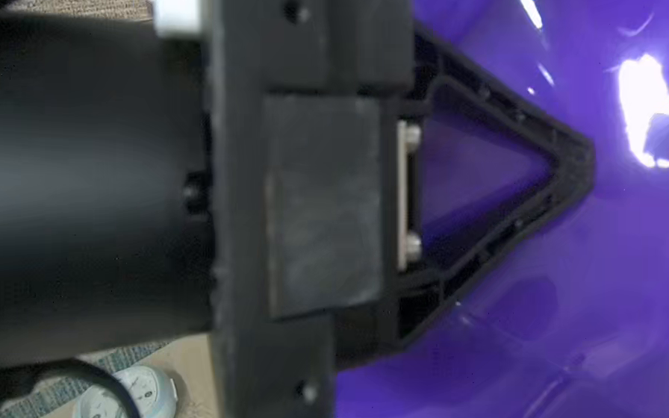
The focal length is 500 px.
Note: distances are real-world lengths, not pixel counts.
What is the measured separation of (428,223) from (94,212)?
0.074 m

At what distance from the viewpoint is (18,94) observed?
9.9 centimetres

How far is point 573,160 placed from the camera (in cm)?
14.5

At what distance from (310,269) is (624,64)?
5.18 inches

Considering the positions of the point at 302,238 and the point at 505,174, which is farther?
the point at 505,174

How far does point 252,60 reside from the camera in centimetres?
8.0

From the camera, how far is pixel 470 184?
0.455 feet

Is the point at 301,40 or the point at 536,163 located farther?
the point at 536,163

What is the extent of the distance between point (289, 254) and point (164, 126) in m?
0.034

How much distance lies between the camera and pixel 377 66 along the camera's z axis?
87 millimetres

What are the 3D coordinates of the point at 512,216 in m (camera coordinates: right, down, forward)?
(0.049, 0.002, 0.133)

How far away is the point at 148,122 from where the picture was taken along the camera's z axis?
3.96 inches

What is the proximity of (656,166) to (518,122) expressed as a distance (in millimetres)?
61

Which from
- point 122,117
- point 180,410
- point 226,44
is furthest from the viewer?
point 180,410

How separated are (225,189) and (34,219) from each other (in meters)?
0.036

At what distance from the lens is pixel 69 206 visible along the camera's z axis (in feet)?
0.324

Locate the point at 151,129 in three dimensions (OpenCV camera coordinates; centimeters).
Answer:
(-3.1, -1.3, 10.0)

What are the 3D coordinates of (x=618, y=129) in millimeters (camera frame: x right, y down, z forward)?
(97, -25, 154)

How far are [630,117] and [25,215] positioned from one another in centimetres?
16.0

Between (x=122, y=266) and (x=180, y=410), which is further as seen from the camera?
(x=180, y=410)

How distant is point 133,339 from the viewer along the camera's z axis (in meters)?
0.115

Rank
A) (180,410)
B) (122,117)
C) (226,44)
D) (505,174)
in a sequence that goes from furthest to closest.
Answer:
(180,410)
(505,174)
(122,117)
(226,44)

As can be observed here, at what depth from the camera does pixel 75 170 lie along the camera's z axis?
9.8 centimetres
